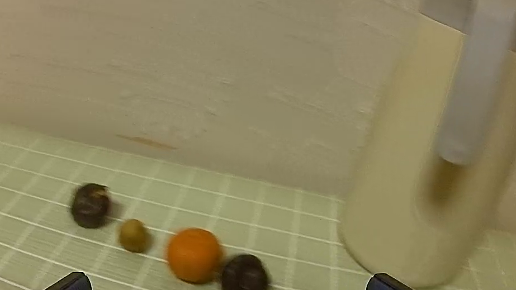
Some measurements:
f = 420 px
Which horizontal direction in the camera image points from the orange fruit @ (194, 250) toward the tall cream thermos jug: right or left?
right
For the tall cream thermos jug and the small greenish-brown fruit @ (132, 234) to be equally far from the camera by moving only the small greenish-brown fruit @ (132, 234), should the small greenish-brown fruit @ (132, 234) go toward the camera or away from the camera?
toward the camera
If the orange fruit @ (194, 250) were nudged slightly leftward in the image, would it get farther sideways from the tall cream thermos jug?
yes
